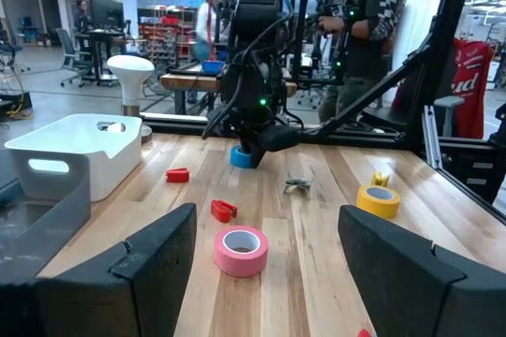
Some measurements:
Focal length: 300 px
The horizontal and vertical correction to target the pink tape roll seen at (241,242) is 1.5 cm to the left and 14.0 cm down.
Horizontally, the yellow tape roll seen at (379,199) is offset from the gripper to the right.
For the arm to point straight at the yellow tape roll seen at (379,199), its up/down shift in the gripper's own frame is 13.5 cm down.
